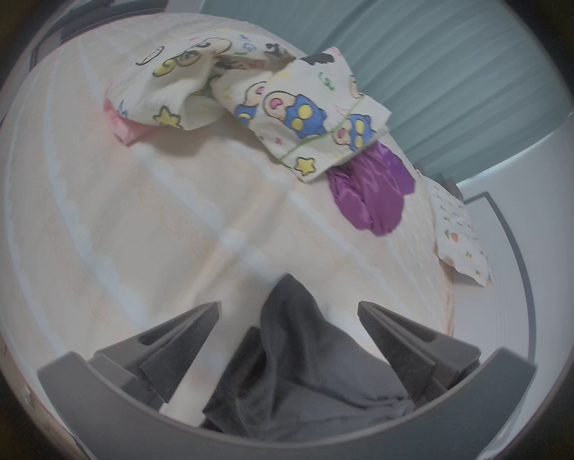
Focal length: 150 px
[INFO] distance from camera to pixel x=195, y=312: 7 cm
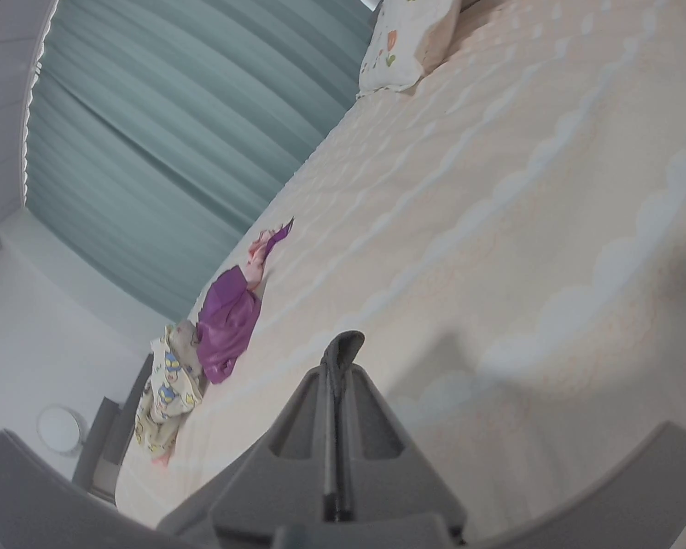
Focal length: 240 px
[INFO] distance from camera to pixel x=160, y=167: 128 cm
